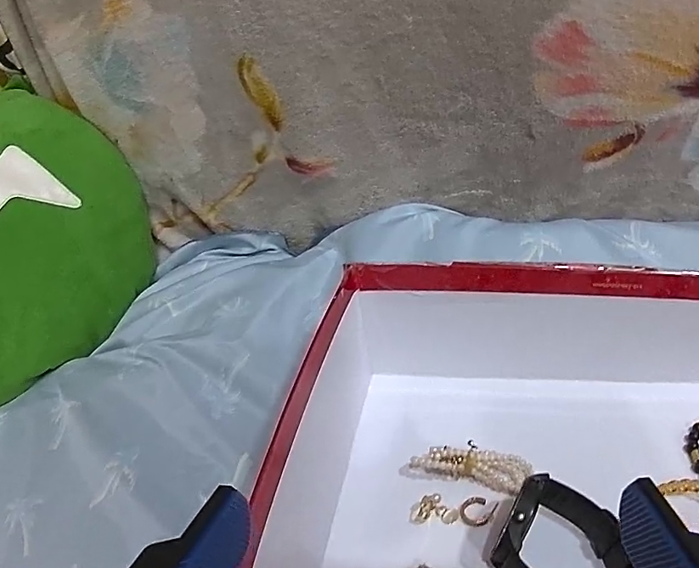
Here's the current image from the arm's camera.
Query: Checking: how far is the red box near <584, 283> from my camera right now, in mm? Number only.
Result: 282
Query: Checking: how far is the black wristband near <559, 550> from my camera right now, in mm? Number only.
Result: 224
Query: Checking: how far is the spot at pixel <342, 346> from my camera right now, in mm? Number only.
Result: 300
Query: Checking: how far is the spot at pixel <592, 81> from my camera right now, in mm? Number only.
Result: 347
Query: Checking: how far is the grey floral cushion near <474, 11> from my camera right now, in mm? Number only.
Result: 332
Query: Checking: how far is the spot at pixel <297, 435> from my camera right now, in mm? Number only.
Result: 232
